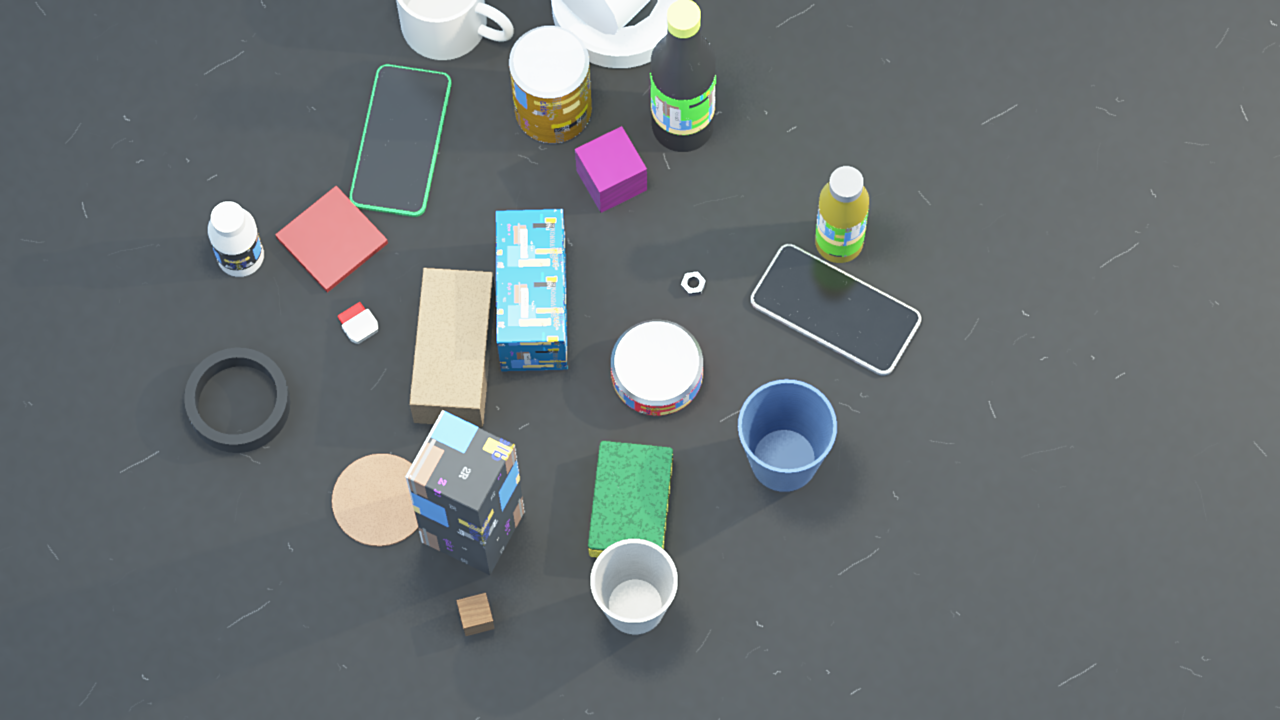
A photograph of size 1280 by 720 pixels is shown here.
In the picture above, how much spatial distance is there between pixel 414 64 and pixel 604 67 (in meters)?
0.184

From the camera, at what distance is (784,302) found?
2.976 metres

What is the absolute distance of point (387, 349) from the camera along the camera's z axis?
9.753ft

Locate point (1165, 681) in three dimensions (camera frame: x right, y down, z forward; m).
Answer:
(0.471, 0.288, 2.852)

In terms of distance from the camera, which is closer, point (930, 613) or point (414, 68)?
point (930, 613)

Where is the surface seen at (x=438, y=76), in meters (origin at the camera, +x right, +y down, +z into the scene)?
(-0.194, -0.273, 3.062)

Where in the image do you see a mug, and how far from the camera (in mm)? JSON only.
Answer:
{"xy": [449, 26], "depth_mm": 3013}

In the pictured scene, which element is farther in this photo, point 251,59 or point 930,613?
point 251,59

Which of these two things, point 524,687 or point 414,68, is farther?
point 414,68

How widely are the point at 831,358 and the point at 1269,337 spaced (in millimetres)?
409

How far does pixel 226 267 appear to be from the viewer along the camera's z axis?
117.51 inches

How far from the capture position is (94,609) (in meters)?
2.887

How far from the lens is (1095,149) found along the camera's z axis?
3037 mm

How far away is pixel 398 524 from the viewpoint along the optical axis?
290.8 cm

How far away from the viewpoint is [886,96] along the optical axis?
3059mm

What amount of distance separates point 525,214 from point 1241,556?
2.378 ft

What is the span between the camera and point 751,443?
2.906 meters

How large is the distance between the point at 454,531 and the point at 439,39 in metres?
0.509
